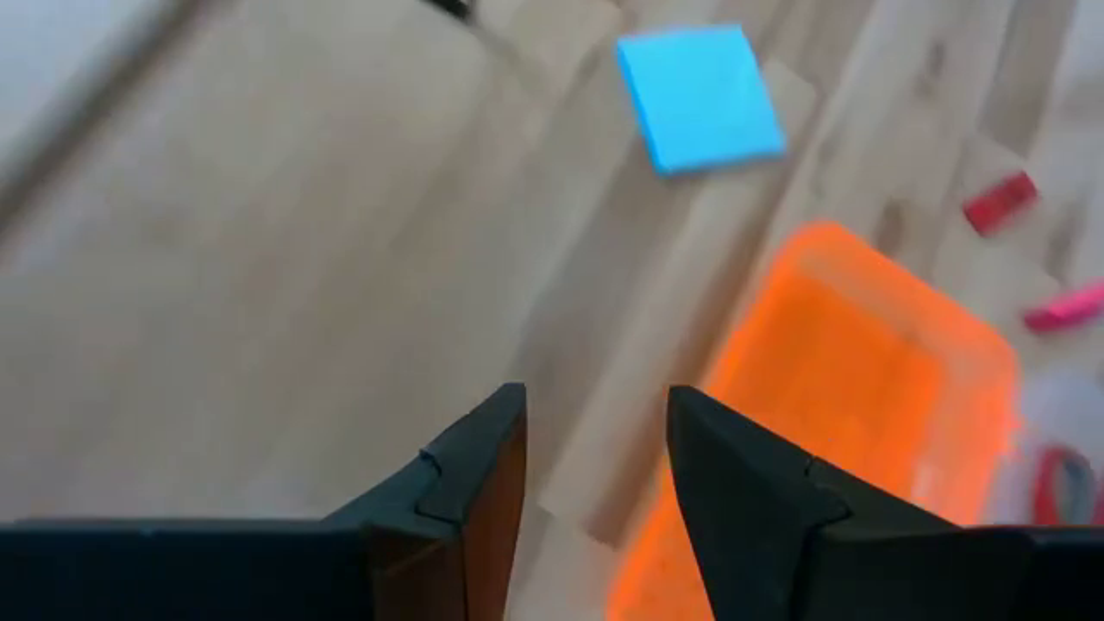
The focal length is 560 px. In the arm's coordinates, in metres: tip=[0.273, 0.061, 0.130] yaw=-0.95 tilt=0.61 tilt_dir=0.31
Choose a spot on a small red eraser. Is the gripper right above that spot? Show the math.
Small red eraser: pixel (1006, 199)
Where the gripper would land: (513, 432)
Gap right in the picture ≈ 0.295 m
Gap up in the picture ≈ 0.138 m
Picture right, in the arm's axes = (cos(yaw), sin(yaw)) = (cos(-0.95), sin(-0.95)) = (0.582, -0.813)
Picture up, in the arm's axes = (-sin(yaw), cos(yaw)) = (0.813, 0.582)
Move = gap right * picture right + gap up * picture up = 0.295 * (0.582, -0.813) + 0.138 * (0.813, 0.582) = (0.284, -0.160) m
Target = tip + move = (0.273, 0.061) + (0.284, -0.160) = (0.557, -0.099) m
Length of the move = sqrt(0.284^2 + (-0.160)^2) = 0.326 m
Lined up (within 0.02 m)? 0.326 >= 0.02, so no
